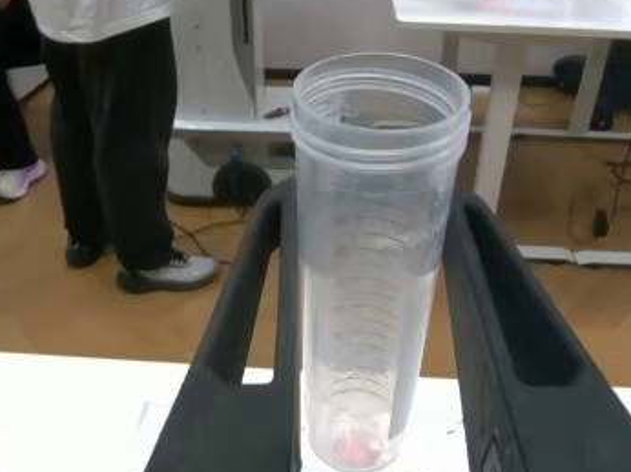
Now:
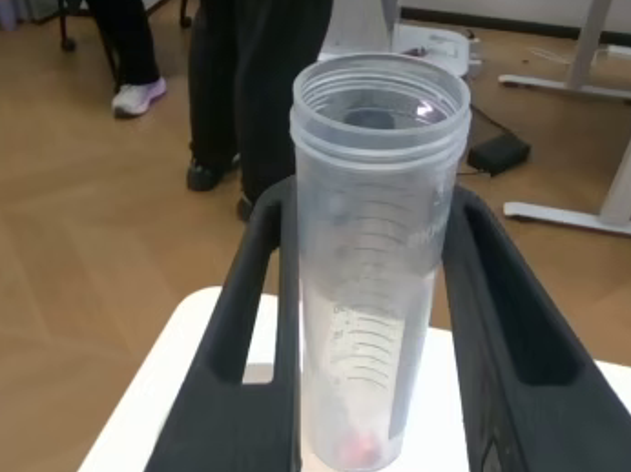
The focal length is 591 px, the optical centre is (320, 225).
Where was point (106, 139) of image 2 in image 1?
out of view
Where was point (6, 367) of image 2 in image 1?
out of view
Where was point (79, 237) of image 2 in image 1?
out of view
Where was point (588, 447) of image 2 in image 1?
on the gripper
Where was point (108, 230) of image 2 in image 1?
out of view
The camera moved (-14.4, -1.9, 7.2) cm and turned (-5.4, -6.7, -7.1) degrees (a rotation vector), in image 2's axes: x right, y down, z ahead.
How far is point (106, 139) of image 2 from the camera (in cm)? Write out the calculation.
Same point in image 1: out of view, so can't triangulate
Depth ~ 194.7 cm
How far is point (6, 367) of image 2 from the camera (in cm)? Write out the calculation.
Same point in image 1: out of view, so can't triangulate
Depth ~ 121.6 cm
